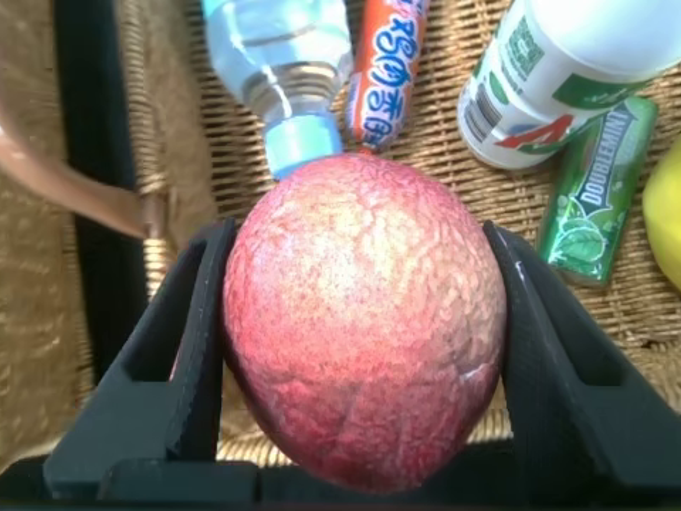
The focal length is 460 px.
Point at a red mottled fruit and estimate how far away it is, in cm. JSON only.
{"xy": [359, 320], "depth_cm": 8.8}
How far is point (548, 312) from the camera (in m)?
0.101
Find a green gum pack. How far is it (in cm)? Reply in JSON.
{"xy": [595, 192], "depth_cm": 19.2}
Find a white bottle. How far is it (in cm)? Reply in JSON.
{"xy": [552, 71], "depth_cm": 13.5}
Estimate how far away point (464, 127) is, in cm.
20.6
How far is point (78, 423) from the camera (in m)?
0.077
